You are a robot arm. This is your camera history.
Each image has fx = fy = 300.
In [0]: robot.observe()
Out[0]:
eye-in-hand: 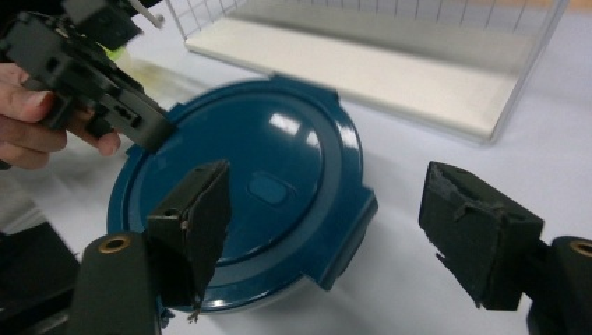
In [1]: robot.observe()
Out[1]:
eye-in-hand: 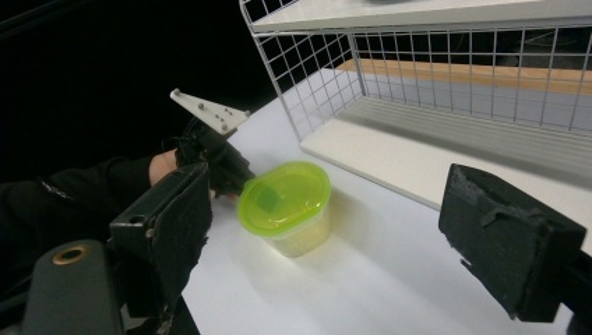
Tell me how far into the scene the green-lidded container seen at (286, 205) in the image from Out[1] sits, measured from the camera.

32.9 cm.

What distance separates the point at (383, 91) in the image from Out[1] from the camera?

54.2 cm.

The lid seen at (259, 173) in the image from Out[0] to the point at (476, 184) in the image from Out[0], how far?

10.6 cm.

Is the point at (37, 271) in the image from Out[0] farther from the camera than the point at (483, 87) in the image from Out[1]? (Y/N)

N.

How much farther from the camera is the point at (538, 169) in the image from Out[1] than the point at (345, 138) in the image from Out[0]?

13.3 cm.

